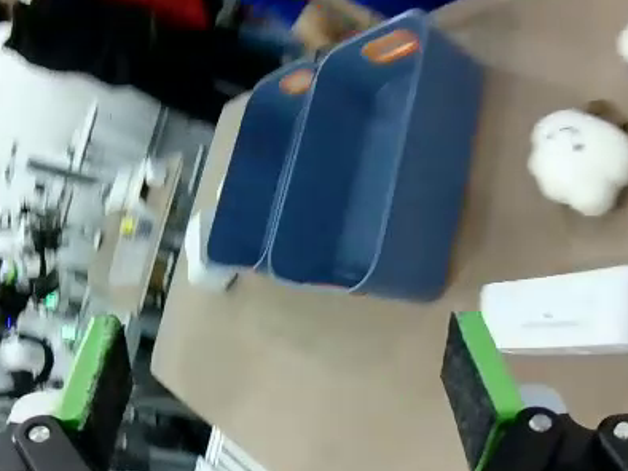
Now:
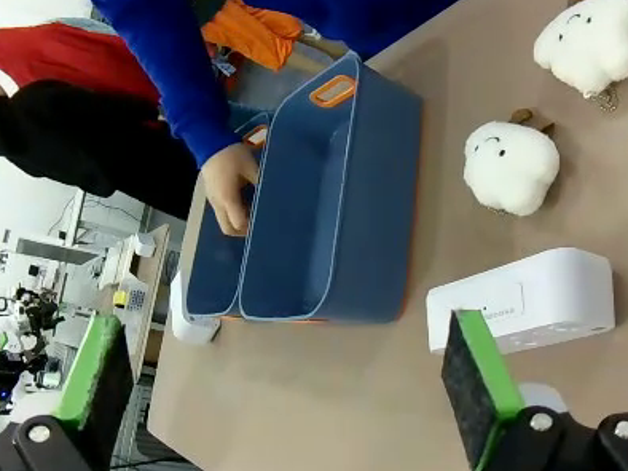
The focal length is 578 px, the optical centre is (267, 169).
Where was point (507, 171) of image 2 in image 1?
[581, 168]
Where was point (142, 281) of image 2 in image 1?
[151, 211]
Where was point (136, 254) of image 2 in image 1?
[146, 183]
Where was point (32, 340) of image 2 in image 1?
[37, 265]
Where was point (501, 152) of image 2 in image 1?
[576, 146]
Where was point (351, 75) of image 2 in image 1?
[411, 33]
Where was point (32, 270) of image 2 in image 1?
[37, 188]
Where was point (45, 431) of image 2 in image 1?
on the gripper
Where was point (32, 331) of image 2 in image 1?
[39, 261]
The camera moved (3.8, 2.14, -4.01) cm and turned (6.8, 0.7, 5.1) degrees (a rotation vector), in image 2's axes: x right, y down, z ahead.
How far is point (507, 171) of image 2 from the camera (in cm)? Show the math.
Same point in image 1: (581, 168)
Lens distortion: too large to triangulate
Depth by eye ≈ 41.3 cm
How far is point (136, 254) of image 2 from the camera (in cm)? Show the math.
Same point in image 1: (146, 183)
Lens distortion: small
Corrected for the turn = (146, 183) rotated by (-6.8, -0.7, -5.1) degrees = (142, 263)
Shift in y = 263 − 254 = 9 px, too small to triangulate
Depth by eye ≈ 234.2 cm
